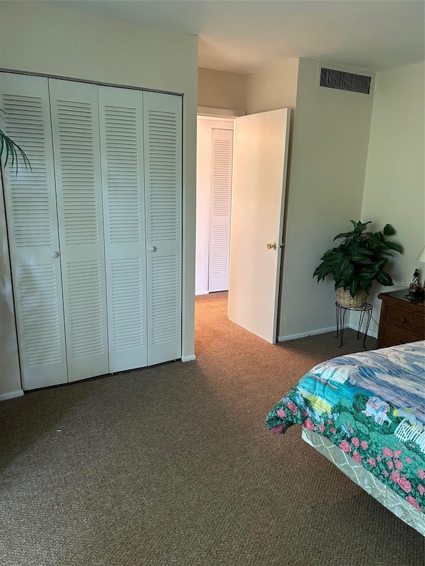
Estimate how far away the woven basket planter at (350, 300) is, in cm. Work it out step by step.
Opposite edges: (336, 296), (367, 300)
True size ≈ 28.6 cm
Size in the image = √((367 - 336)² + (300 - 296)²) = 31 px
Focal length ≈ 410 px
Depth = focal length · true size / size in the image = 410 · 28.6 / 31 = 378.3 cm
